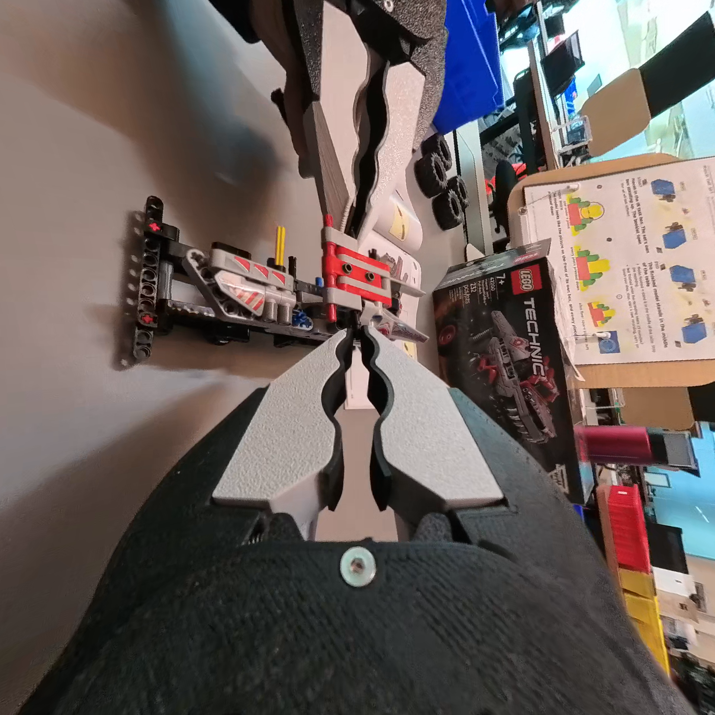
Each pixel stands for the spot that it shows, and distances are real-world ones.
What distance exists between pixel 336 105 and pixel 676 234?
1.726ft

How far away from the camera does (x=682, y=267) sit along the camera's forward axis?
0.405 m

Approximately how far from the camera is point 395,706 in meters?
0.037

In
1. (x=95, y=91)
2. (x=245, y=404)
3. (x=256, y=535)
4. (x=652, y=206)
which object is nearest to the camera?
(x=256, y=535)

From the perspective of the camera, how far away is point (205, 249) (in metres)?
0.190

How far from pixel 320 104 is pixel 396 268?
8.20 inches

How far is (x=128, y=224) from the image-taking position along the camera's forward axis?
16.1 centimetres

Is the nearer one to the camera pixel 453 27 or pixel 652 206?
pixel 453 27

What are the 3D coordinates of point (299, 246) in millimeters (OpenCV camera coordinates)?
(-48, -92, 250)

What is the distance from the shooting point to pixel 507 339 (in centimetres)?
35.3

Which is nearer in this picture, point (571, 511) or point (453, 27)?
point (571, 511)

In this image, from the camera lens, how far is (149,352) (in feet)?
0.492

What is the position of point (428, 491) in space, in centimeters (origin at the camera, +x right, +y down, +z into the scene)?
(1.5, 2.9, 6.5)

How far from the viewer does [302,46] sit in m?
0.132

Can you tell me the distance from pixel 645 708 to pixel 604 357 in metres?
0.482

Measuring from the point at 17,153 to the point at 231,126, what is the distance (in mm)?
127

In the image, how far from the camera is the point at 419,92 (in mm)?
166

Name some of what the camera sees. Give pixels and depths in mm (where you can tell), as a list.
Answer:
- black pin [354, 320]
- model [271, 286]: 139 mm
